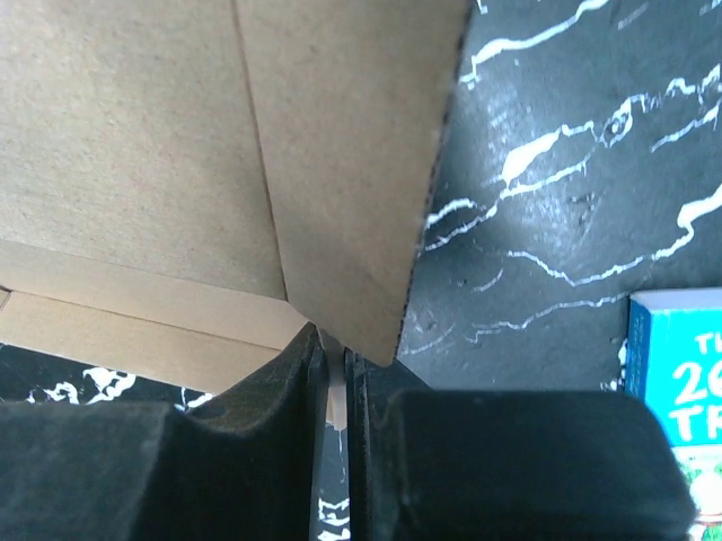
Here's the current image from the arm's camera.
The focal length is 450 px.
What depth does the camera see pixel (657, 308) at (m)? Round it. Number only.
0.17
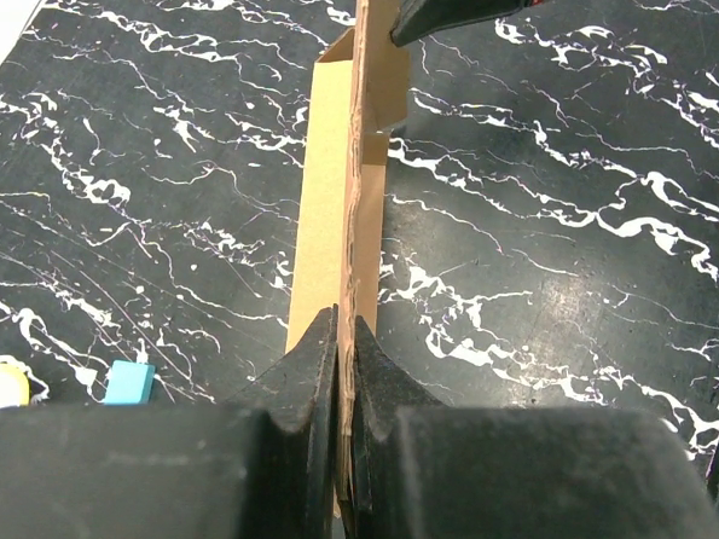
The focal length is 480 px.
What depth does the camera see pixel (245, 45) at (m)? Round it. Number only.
0.44
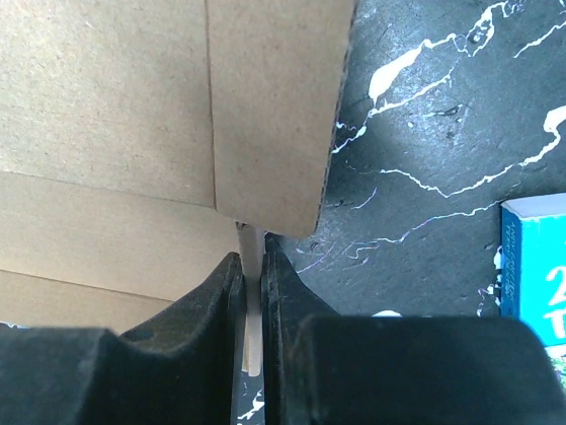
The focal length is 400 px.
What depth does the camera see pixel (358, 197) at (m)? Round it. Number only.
0.19
